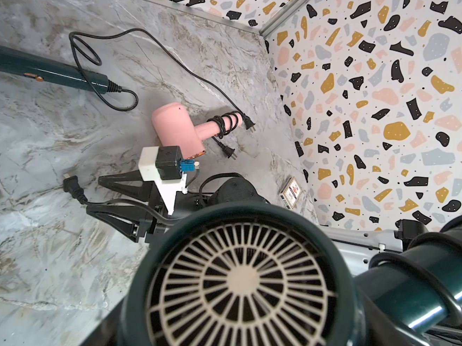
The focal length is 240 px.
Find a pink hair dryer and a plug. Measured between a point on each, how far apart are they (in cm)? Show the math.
Pink hair dryer: pixel (177, 130), depth ≈ 46.7 cm
Plug: pixel (71, 186), depth ≈ 37.5 cm
Difference across the image ≈ 16.8 cm
Depth difference = 46.7 − 37.5 = 9.2 cm
Straight-line distance = √(difference across the image² + depth difference²) = √(16.8² + 9.2²) = 19.2 cm
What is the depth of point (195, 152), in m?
0.477
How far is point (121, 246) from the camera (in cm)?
41.4
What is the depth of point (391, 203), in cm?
74.4
